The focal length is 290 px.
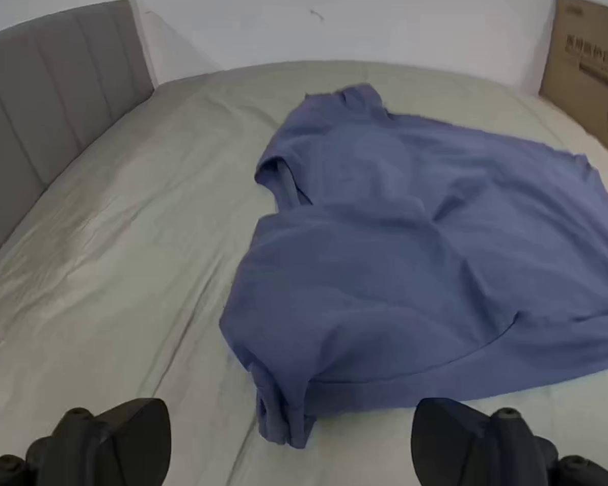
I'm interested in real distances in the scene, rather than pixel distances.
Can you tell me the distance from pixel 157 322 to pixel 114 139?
516mm

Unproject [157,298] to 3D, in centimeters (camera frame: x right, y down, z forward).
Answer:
(-12.3, 4.4, 22.0)

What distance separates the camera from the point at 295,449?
5.58 inches

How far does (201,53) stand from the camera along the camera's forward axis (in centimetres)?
82.9

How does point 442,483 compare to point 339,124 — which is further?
point 339,124

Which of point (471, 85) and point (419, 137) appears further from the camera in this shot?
point (471, 85)

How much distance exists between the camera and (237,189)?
0.324m

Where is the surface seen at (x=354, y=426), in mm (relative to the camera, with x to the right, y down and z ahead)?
(33, 111, 152)

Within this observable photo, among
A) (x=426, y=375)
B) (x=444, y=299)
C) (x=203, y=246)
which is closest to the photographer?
(x=426, y=375)

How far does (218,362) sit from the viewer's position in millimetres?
181

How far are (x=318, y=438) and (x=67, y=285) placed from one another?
28.0 centimetres

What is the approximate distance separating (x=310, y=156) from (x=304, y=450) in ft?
0.969

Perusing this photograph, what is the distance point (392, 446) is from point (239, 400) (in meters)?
0.101

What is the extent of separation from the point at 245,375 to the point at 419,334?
0.392ft

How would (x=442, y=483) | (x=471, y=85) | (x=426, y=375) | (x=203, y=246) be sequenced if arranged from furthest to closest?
(x=471, y=85) > (x=203, y=246) > (x=426, y=375) > (x=442, y=483)

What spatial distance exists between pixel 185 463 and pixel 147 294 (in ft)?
0.470

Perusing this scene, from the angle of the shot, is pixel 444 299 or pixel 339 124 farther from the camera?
pixel 339 124

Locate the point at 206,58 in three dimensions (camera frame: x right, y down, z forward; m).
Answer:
(-0.322, -0.647, 0.845)

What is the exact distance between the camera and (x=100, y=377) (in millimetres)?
167

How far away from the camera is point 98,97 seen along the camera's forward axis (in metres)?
0.548

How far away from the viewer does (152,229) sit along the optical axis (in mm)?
283

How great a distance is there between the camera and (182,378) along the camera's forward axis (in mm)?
171

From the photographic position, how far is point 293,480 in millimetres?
128
